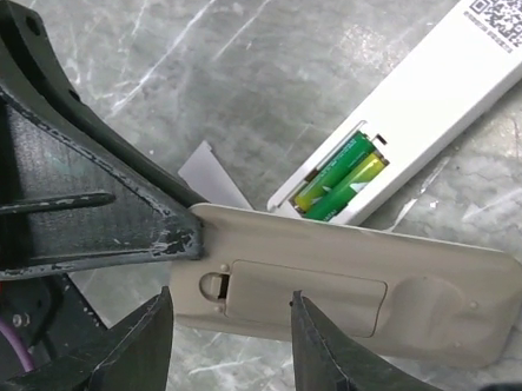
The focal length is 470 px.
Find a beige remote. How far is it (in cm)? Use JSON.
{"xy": [368, 292], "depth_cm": 16.7}
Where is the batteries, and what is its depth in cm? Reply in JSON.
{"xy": [338, 178], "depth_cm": 20.9}
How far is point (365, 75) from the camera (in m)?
0.220
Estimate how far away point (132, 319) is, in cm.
12.0
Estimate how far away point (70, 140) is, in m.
0.153
